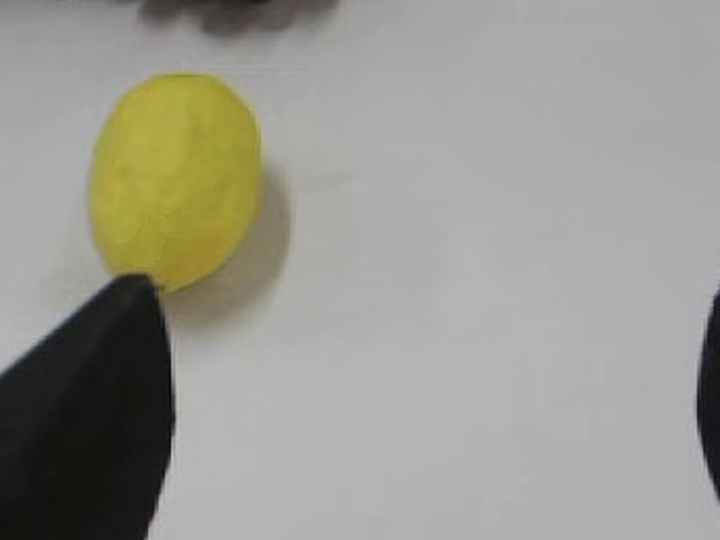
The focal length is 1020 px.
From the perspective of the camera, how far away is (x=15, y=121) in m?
0.395

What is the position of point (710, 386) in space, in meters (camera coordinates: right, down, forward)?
(0.040, 0.013, 0.116)

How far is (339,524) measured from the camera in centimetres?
31.8

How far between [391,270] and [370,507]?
8.1cm

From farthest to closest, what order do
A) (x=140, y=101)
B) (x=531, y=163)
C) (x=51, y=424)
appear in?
(x=531, y=163), (x=140, y=101), (x=51, y=424)

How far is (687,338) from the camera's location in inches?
13.63

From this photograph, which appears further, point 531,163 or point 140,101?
point 531,163

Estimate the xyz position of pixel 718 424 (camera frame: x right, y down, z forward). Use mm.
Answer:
(40, 17, 114)

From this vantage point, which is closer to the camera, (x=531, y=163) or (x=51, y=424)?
(x=51, y=424)

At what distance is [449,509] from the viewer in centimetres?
31.9

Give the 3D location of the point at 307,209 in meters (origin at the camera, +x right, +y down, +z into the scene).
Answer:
(-0.019, -0.022, 0.371)

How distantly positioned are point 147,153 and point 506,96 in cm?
14.9

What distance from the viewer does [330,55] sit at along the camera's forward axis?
40.7cm

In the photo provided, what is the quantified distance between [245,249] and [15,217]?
8.2 cm

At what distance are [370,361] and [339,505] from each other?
4.6 centimetres

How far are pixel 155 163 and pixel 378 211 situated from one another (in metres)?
0.089

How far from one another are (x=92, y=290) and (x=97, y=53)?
0.106 m

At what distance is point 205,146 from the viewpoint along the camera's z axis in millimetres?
319

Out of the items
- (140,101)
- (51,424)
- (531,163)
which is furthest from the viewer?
(531,163)

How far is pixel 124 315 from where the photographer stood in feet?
0.363

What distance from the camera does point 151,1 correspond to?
0.421 meters

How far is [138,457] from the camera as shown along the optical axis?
0.115 m

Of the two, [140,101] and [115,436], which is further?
[140,101]
